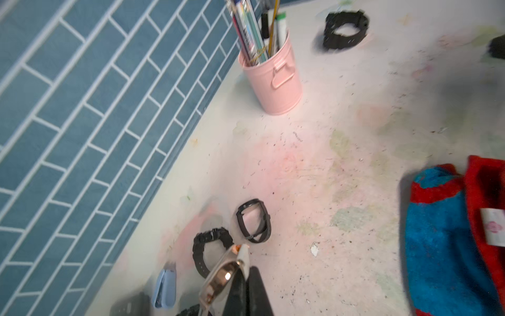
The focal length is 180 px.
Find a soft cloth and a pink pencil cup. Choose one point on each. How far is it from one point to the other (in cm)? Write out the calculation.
Soft cloth: pixel (451, 287), depth ≈ 17.9 cm
Pink pencil cup: pixel (274, 78), depth ≈ 29.2 cm
Difference in the image plane ≈ 30.1 cm
Depth difference = 29.2 - 17.9 = 11.3 cm
Total distance = √(difference in the image plane² + depth difference²) = √(30.1² + 11.3²) = 32.2 cm
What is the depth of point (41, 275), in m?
0.340
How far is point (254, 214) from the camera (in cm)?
31.2
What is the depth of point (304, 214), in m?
0.274
